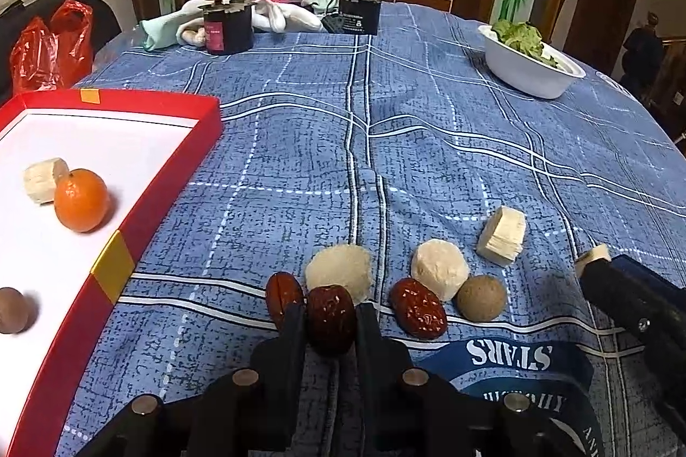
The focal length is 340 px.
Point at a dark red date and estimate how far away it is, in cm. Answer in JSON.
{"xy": [419, 312], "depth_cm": 13.3}
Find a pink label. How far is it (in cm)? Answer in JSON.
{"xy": [213, 27], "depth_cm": 30.9}
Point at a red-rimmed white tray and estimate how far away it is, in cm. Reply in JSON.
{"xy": [99, 130], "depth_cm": 21.9}
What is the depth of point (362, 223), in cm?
17.3
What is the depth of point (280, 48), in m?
0.337
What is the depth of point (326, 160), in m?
0.201
